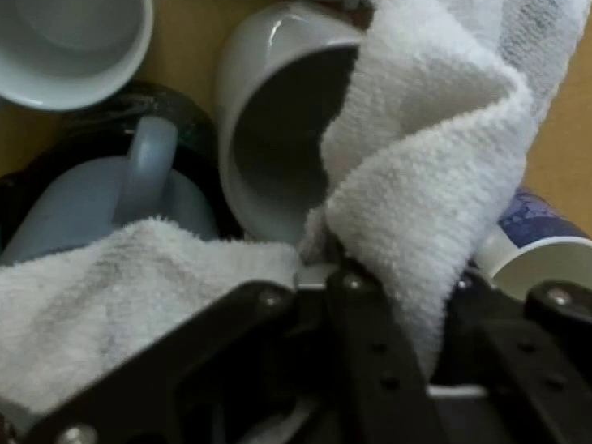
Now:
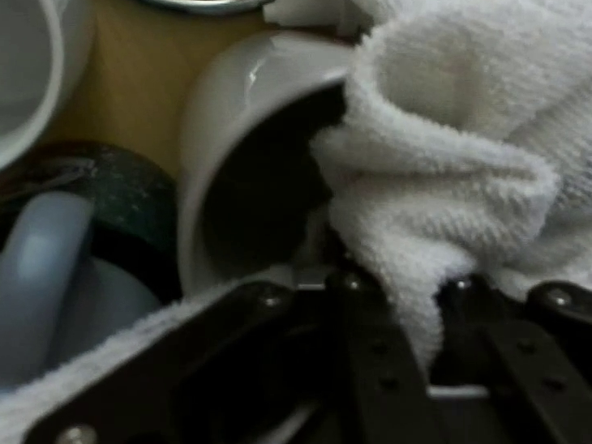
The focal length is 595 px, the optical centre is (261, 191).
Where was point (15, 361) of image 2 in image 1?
[137, 216]
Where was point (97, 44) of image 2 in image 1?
[155, 6]
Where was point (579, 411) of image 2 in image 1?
on the gripper
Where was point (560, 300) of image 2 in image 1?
on the gripper
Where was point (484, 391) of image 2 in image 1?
on the gripper
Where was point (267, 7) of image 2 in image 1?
out of view
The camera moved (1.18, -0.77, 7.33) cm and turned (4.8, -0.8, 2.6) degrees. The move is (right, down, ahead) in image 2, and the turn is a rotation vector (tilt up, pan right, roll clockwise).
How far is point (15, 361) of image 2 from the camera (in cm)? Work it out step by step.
In image 1: (137, 216)
Lens distortion: small
Without the rotation = (137, 216) rotated by (-4.8, 0.8, -2.6) degrees = (147, 272)
Disparity in x = 147 − 15 = 132 px
Pixels from centre = 147 − 261 = -114 px
Depth = (focal length × move right − pixels from centre × move ahead) / disparity = (595 × 1.18 − (-114) × 7.33) / 132 = (702.1 − (-835.62)) / 132 = 1537.72 / 132 = 11.6 cm
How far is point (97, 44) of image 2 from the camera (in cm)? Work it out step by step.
In image 1: (155, 6)
Lens distortion: small
Without the rotation = (155, 6) rotated by (-4.8, 0.8, -2.6) degrees = (159, 64)
Disparity in x = 159 − 97 = 62 px
Pixels from centre = 159 − 261 = -102 px
Depth = (focal length × move right − pixels from centre × move ahead) / disparity = (595 × 1.18 − (-102) × 7.33) / 62 = (702.1 − (-747.66)) / 62 = 1449.76 / 62 = 23.4 cm
